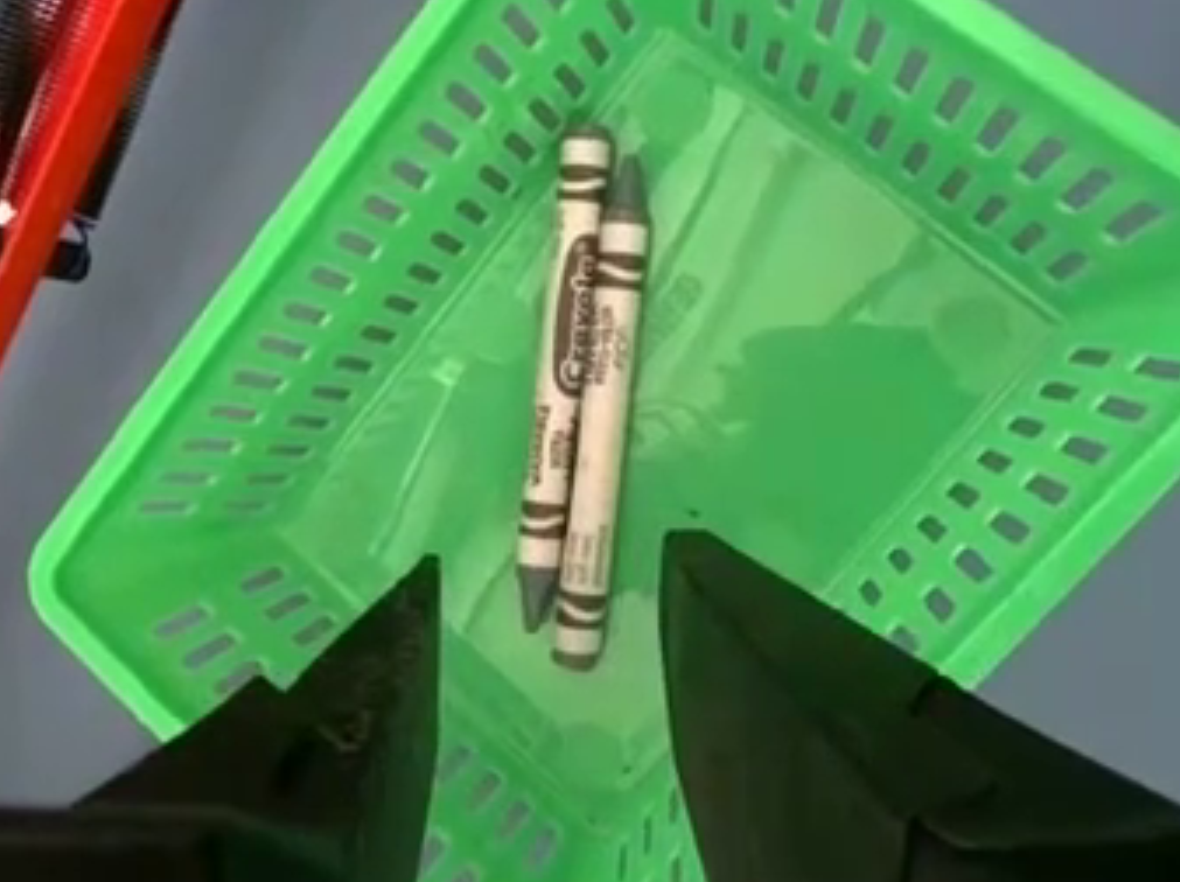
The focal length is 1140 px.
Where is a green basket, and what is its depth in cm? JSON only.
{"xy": [989, 292], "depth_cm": 18.8}
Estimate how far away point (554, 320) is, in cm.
20.2
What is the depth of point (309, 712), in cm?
7.2
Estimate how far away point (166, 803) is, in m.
0.06
